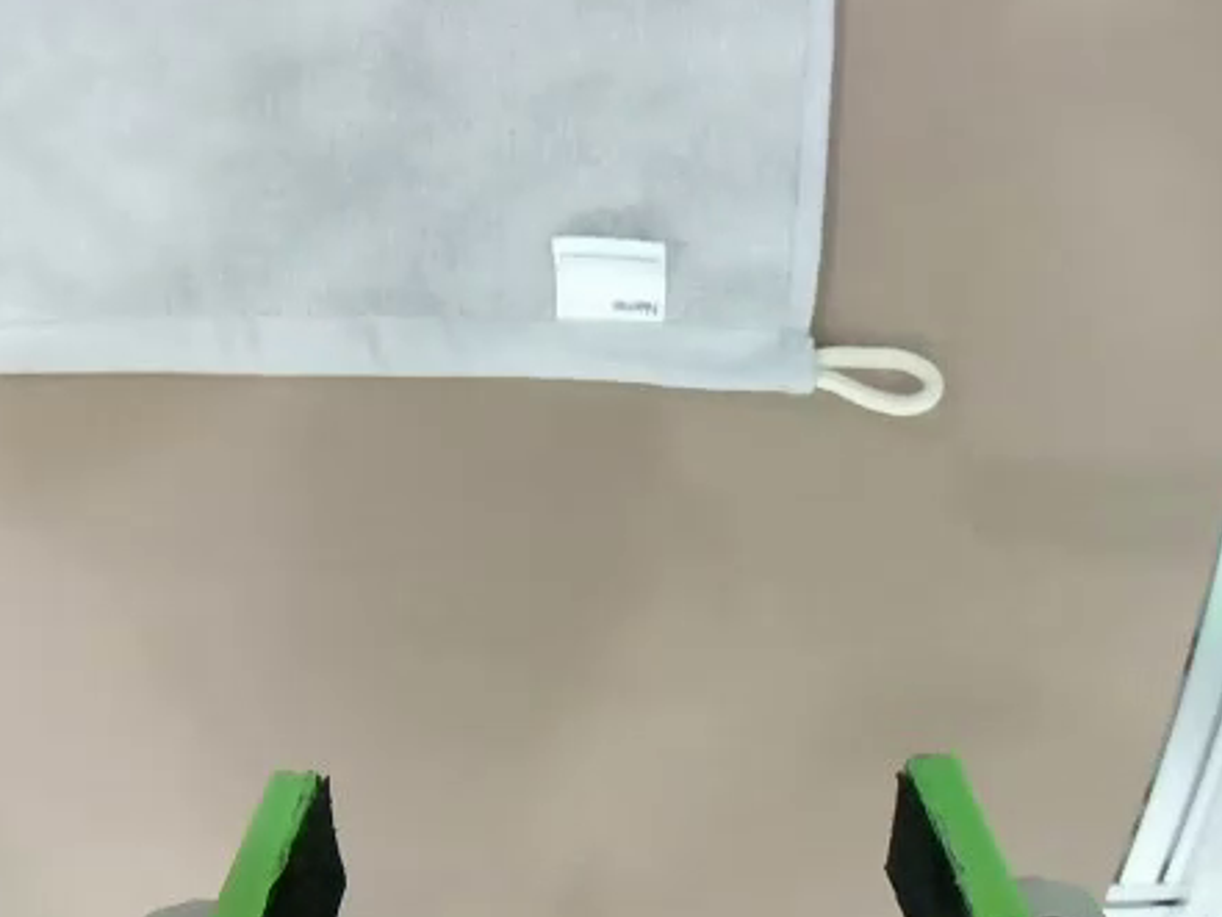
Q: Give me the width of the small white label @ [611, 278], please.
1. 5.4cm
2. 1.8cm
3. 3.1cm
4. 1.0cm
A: 3
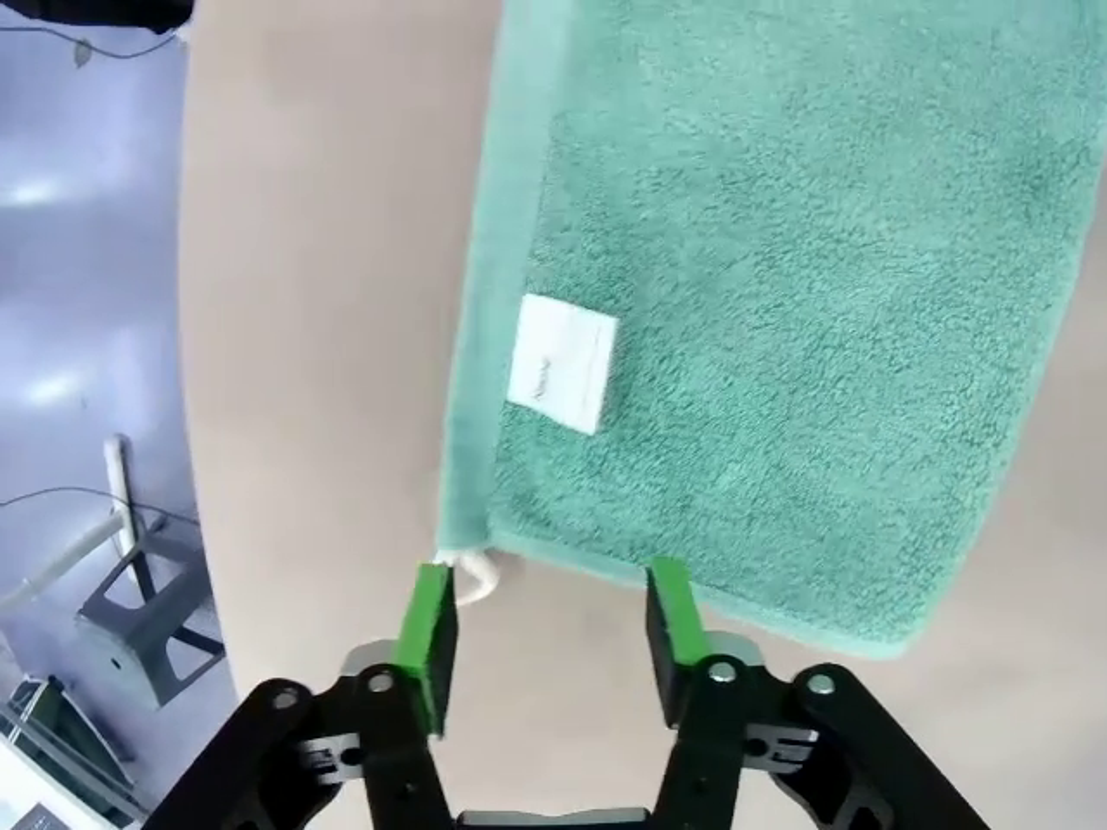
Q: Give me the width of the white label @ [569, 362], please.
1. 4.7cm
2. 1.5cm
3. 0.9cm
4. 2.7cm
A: 4
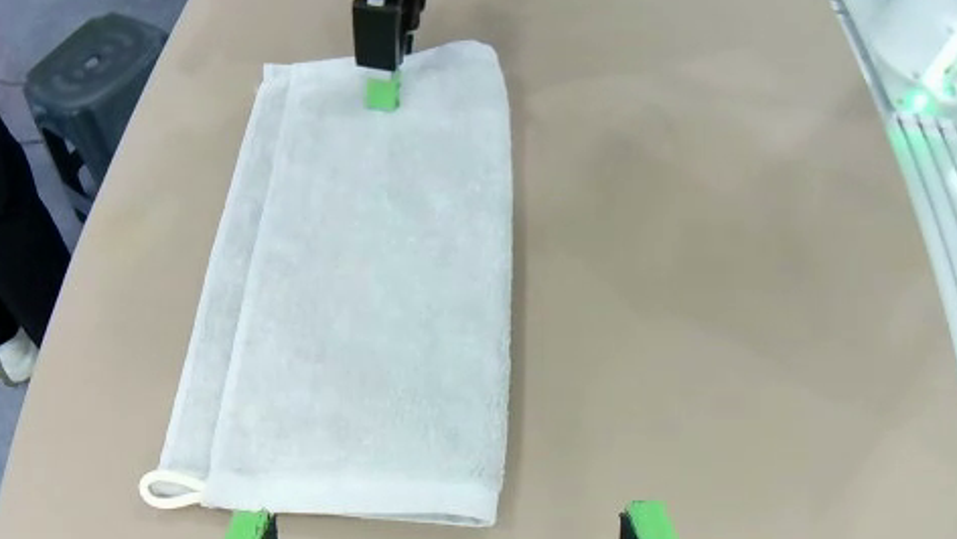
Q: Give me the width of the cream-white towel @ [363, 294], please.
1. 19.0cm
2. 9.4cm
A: 1
